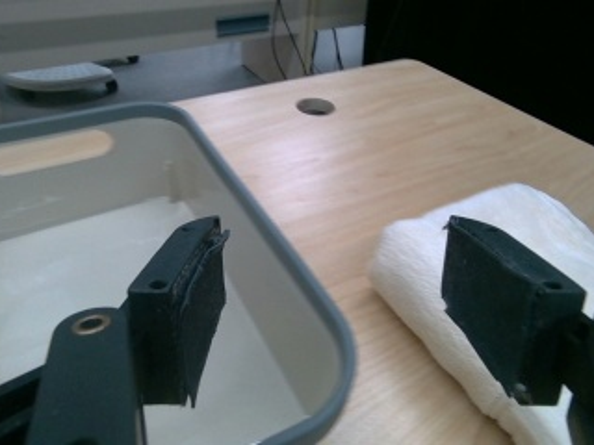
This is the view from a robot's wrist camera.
How far back from the lens is pixel (x=398, y=355)? Measure in cm. Just the number.
Answer:
25.7
In this picture, how far from the camera is the bin at (x=307, y=306)? Measure in cm. Just the number.
Answer:
18.6
Compare the depth of pixel (x=381, y=136) and pixel (x=492, y=214); which is closer to the camera?
Answer:
pixel (x=492, y=214)
Estimate depth: pixel (x=205, y=381). Measure in cm. Just the number.
Answer:
23.5
